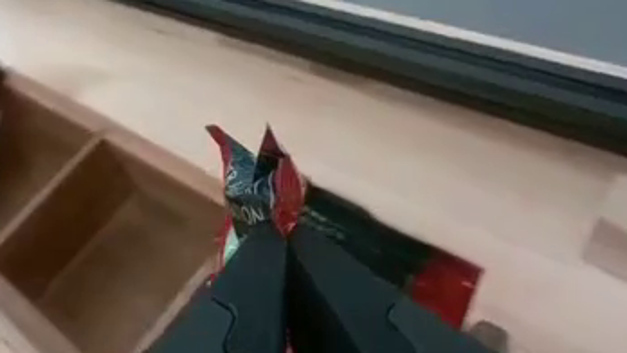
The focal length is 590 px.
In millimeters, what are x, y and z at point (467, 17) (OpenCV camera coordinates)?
(383, -405, 1531)

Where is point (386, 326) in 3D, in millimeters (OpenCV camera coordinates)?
(8, 17, 70)

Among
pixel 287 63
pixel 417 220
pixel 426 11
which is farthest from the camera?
pixel 426 11

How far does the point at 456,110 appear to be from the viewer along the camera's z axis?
257 mm

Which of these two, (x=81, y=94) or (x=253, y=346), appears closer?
(x=253, y=346)

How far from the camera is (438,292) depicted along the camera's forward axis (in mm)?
144

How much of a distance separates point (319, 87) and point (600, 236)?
13.0 cm

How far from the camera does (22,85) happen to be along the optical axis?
0.25m

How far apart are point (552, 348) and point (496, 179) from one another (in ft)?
0.21

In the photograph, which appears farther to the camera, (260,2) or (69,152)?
(260,2)

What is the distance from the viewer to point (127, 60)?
1.060ft

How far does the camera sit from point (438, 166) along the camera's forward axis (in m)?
0.24

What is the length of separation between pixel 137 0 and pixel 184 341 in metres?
0.33

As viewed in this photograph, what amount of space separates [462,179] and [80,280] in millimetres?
156

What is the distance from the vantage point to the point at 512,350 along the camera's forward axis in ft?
0.65

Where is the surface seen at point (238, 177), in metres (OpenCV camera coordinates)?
(-0.017, 0.000, 0.127)

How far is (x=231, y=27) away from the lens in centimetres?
32.0

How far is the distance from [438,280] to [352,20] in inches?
6.70

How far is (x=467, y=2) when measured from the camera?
156.3 cm

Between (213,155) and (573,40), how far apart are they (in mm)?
1349

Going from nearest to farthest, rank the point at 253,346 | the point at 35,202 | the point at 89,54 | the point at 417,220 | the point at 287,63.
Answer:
the point at 253,346 → the point at 35,202 → the point at 417,220 → the point at 287,63 → the point at 89,54

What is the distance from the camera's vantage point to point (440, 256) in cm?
14.6

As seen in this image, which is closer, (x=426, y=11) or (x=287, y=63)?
(x=287, y=63)
